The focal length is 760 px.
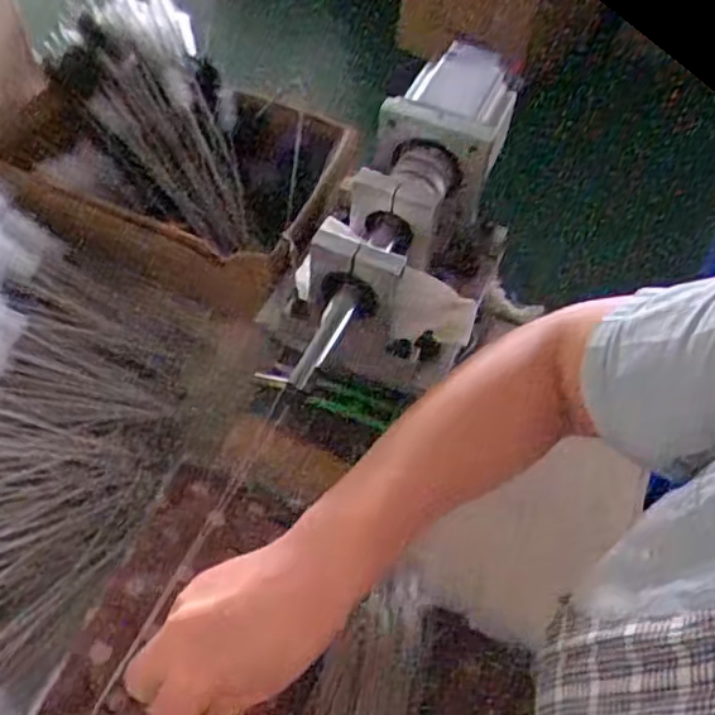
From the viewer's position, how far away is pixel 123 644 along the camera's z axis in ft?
1.449

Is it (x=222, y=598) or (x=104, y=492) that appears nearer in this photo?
(x=222, y=598)

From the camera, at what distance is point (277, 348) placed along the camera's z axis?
58.1cm

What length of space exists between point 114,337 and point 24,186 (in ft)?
0.548

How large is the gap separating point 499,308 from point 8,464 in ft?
1.342

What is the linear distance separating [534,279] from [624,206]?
9.6 centimetres

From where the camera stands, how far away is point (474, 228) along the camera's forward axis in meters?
0.600

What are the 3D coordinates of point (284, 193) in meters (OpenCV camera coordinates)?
(-0.069, -0.156, 0.728)

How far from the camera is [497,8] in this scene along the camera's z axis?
2.254ft

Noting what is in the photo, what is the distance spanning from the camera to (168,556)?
466 millimetres

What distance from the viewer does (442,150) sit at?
55.7 centimetres

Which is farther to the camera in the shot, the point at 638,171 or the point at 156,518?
the point at 638,171

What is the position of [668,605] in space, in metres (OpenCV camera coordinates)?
(0.123, 0.098, 0.303)

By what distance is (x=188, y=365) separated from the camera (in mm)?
597

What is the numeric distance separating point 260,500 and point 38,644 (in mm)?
156

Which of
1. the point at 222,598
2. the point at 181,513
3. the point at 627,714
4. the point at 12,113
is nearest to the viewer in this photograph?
the point at 627,714

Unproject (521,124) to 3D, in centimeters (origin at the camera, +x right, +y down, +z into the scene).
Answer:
(12.2, -17.4, 57.1)

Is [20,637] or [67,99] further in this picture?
[67,99]

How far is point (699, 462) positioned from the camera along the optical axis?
1.161ft

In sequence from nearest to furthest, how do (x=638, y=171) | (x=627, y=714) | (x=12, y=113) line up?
(x=627, y=714), (x=638, y=171), (x=12, y=113)

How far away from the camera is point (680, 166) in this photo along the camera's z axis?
2.082 ft

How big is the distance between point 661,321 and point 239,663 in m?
0.261

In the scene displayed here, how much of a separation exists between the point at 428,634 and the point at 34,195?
1.547 feet
